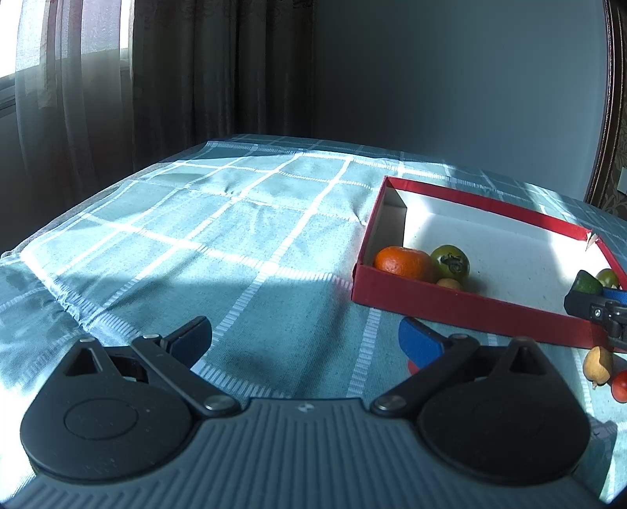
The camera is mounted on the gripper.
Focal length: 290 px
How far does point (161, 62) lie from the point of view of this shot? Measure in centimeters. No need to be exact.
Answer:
about 66 cm
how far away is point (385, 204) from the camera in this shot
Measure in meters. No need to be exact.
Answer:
about 0.34 m
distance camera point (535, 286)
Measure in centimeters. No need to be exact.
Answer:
about 22 cm
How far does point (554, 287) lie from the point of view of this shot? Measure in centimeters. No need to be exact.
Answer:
about 21 cm
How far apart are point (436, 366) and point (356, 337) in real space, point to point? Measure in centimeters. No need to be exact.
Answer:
about 10 cm
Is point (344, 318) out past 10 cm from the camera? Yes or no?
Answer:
yes
